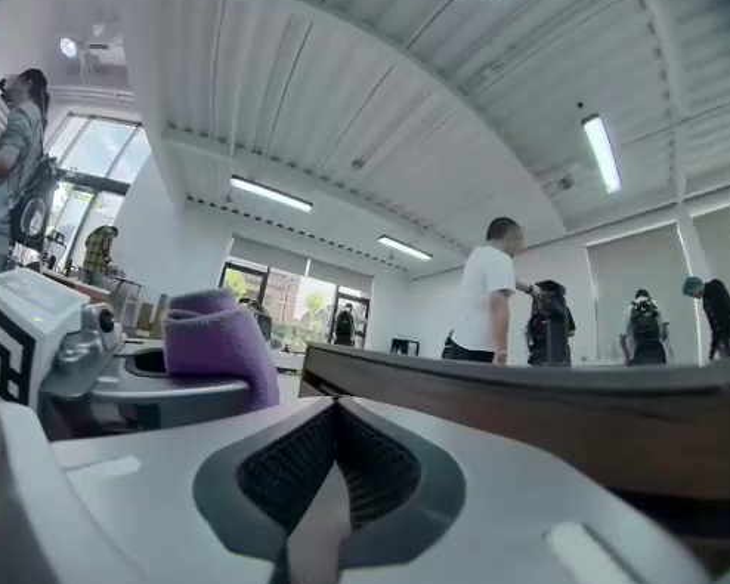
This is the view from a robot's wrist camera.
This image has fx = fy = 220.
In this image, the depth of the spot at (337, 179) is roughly 9.4ft.
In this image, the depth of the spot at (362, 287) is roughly 17.6ft.
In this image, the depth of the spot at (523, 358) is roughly 10.6ft.
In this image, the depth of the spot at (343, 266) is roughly 17.0ft.
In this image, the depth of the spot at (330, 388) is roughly 1.3ft.
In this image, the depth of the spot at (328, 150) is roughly 7.7ft.
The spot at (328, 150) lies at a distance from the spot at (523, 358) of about 13.6ft.
